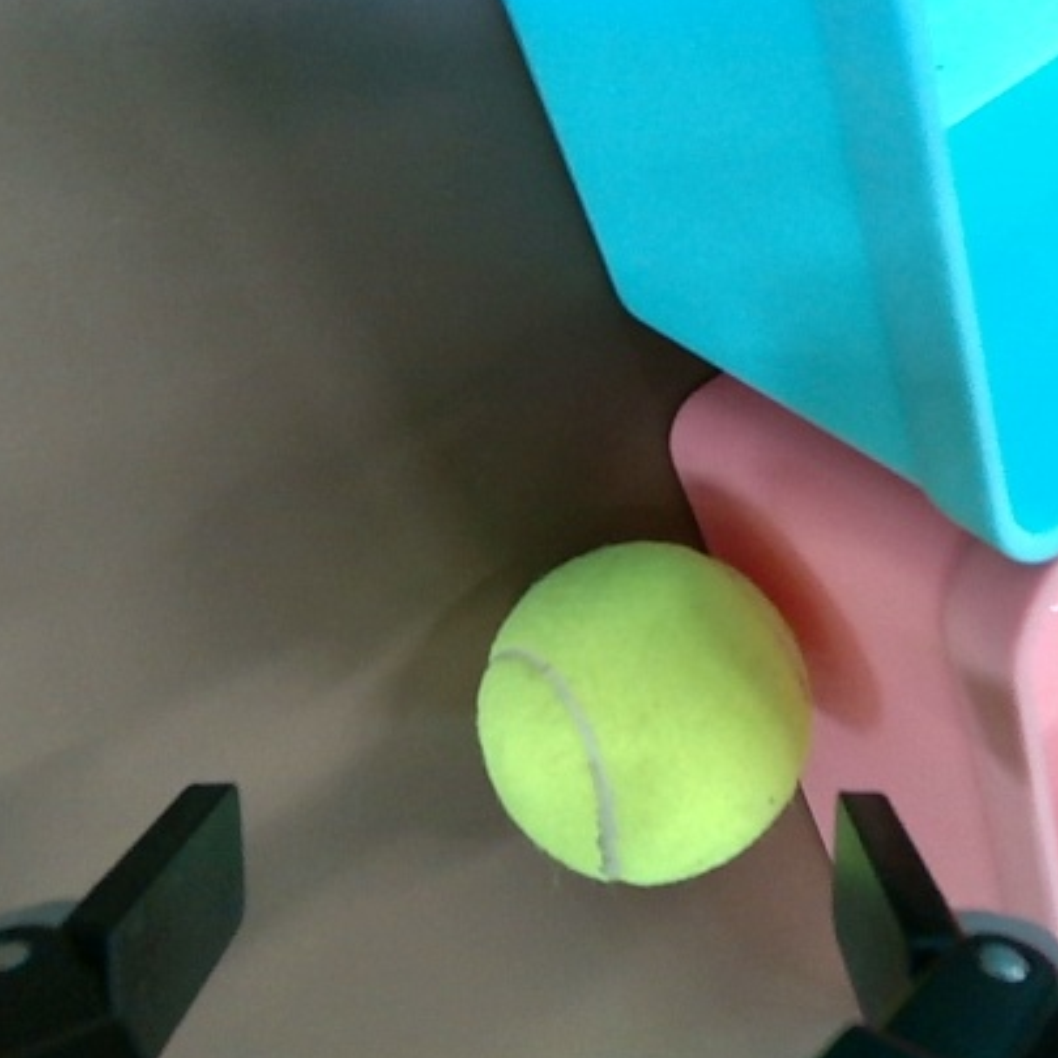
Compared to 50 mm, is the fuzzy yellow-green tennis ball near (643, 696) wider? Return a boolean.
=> True
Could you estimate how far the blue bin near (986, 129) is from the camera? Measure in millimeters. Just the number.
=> 246
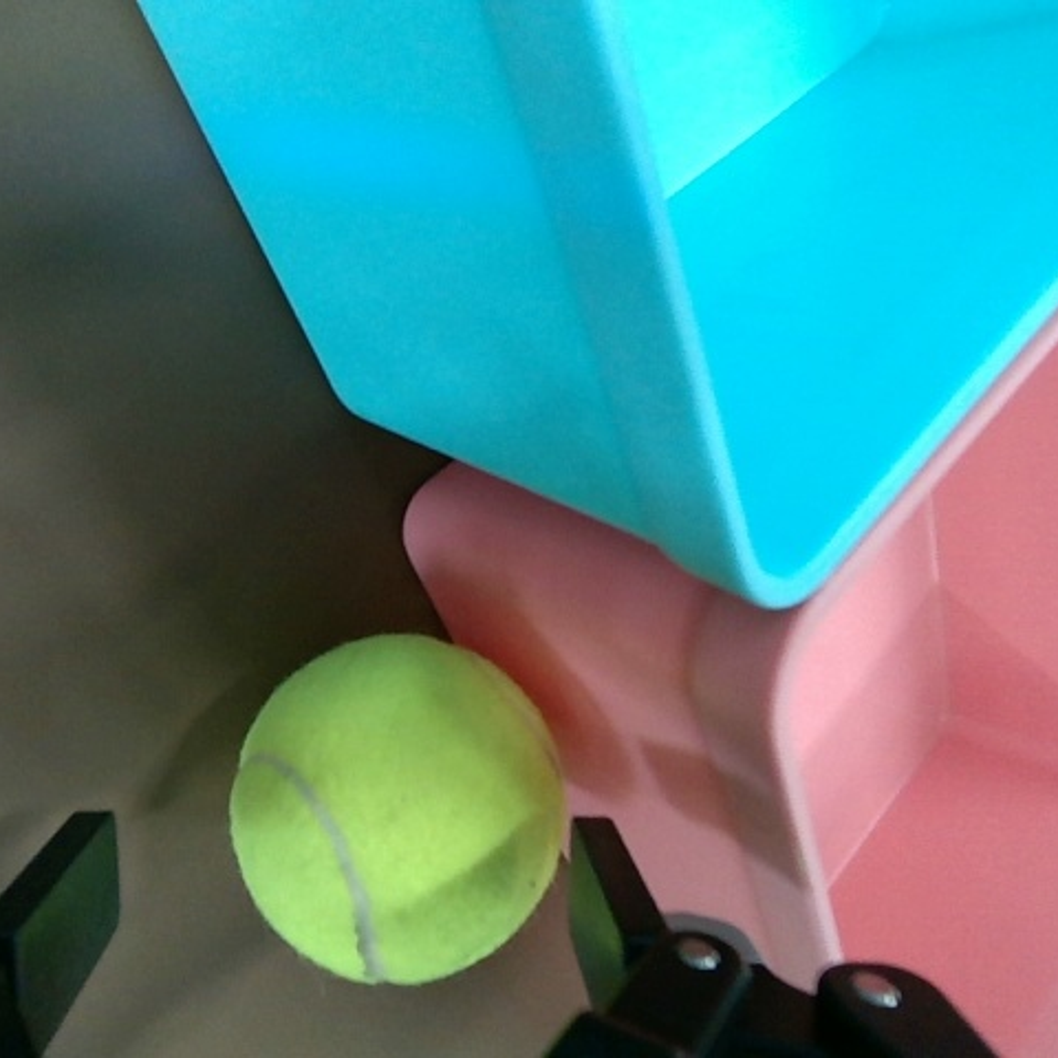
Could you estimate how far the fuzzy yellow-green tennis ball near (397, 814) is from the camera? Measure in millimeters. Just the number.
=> 146
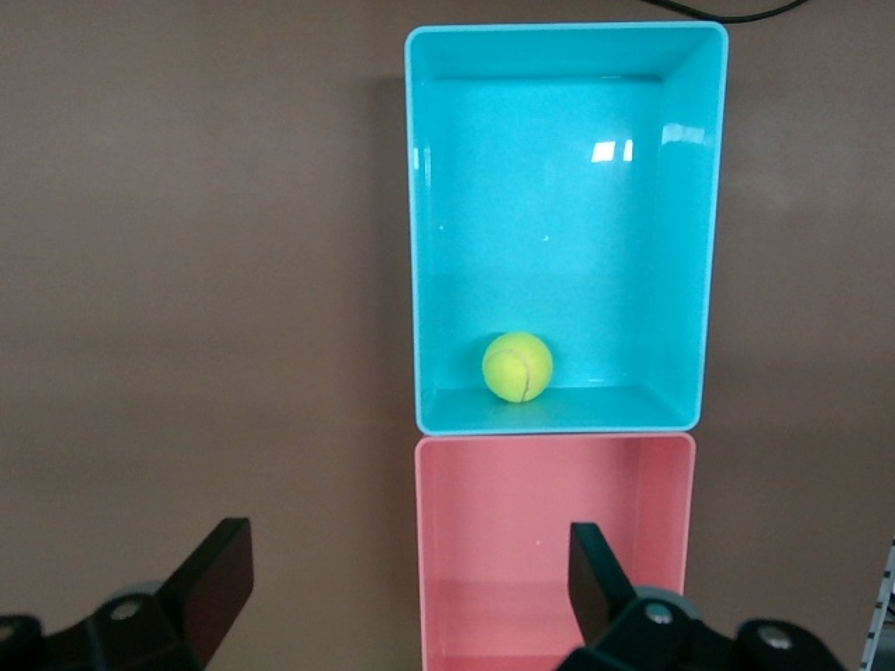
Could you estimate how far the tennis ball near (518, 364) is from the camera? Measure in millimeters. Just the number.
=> 491
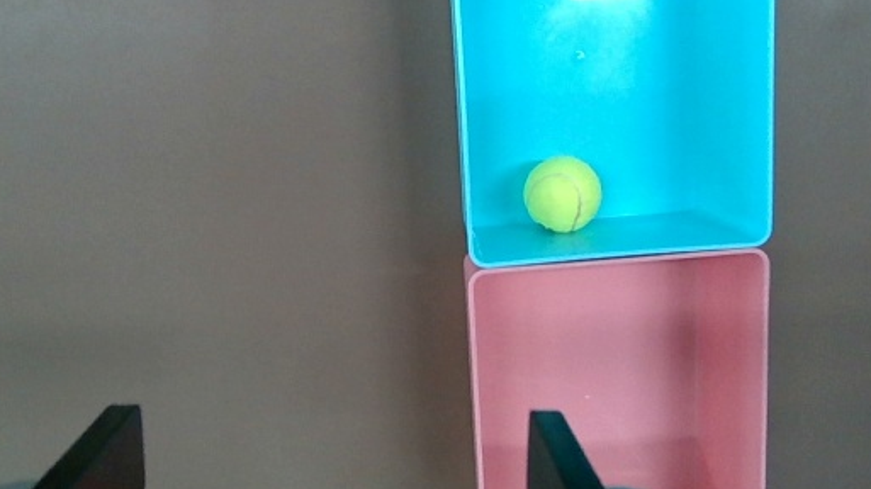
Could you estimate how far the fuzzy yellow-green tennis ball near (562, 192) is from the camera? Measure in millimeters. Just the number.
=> 551
